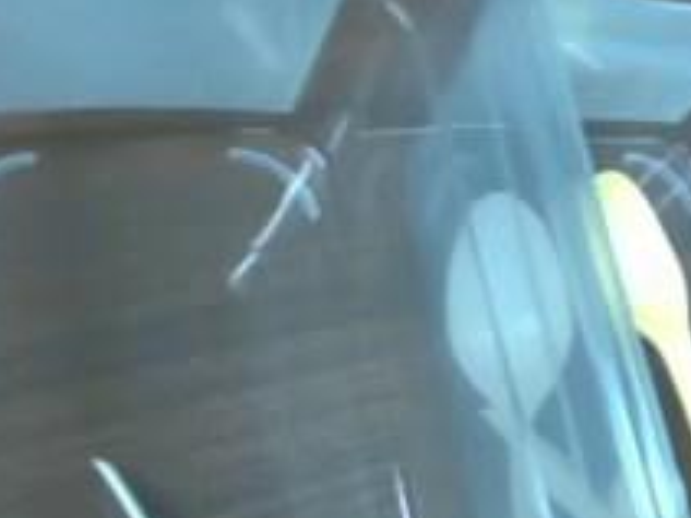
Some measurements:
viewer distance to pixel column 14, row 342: 27.5 cm.
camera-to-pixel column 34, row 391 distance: 27.1 cm.
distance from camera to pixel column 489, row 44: 24.1 cm.
